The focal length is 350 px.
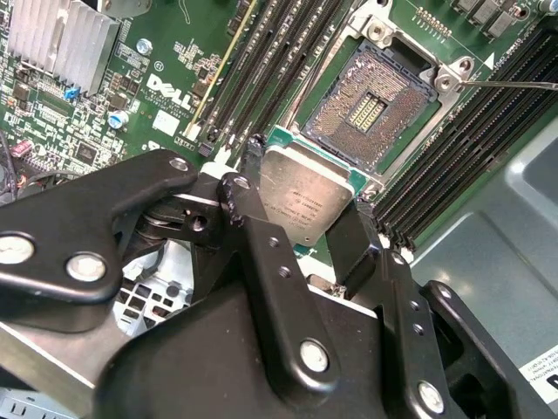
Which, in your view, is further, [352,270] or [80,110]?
[80,110]

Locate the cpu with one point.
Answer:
[306, 196]

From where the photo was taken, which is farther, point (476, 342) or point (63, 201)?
point (476, 342)

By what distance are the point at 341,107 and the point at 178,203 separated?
0.121m

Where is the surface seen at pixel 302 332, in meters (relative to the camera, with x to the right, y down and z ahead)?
(0.005, 0.024, 0.066)

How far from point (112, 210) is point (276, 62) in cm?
13.4

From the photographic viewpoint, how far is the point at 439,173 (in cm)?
20.8

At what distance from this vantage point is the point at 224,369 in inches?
2.37

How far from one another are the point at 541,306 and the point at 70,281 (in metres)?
0.182

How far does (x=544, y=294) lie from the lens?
0.503ft

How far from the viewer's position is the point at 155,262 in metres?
0.264

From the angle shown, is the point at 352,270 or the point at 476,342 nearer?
the point at 476,342

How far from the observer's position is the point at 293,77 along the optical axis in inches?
7.19

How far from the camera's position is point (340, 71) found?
0.183 metres

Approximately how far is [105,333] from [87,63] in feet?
0.536

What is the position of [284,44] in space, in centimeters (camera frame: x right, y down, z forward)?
(0.3, -8.4, 17.6)

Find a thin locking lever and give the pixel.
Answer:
(515,85)

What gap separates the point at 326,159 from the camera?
0.143 m

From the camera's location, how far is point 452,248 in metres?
0.216
